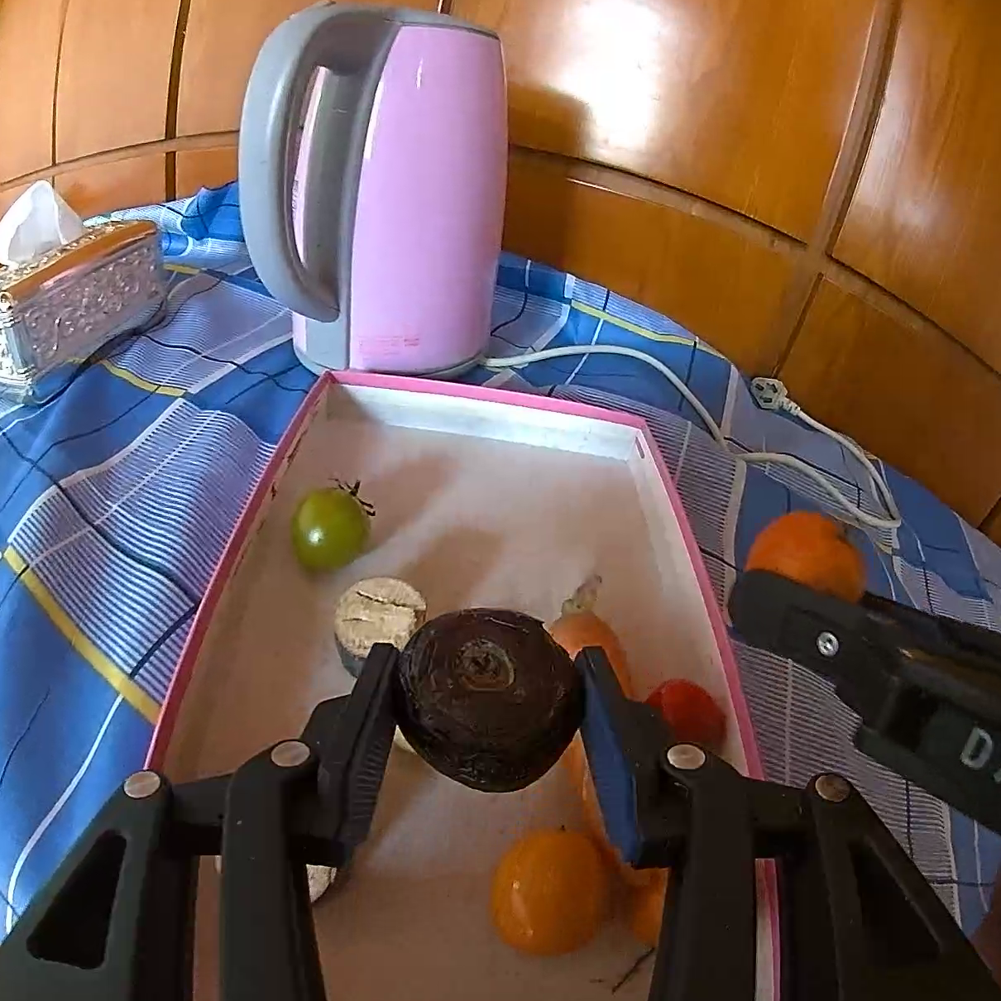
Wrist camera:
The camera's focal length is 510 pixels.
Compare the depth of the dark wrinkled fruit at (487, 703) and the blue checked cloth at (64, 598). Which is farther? The blue checked cloth.
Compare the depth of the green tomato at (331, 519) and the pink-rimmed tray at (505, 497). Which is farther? The pink-rimmed tray.
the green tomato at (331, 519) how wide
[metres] 0.031 m.
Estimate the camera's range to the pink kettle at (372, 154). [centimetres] 20.7 cm.
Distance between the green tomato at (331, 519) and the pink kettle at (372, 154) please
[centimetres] 19.0 cm.
